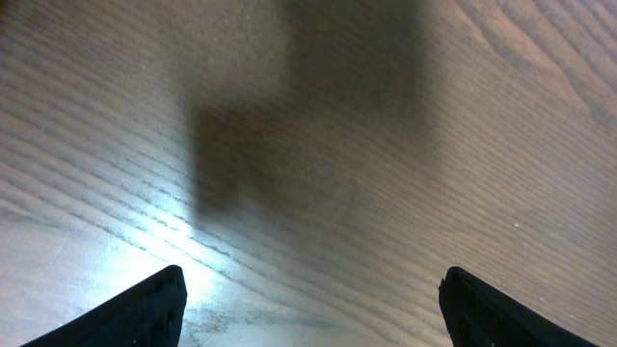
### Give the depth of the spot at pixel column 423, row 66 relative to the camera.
It's 17.3 cm away.

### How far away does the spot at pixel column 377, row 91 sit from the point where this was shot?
Somewhere near 16.8 cm.

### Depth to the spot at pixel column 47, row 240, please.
It's about 14.3 cm away.

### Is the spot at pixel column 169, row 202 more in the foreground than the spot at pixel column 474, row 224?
Yes.

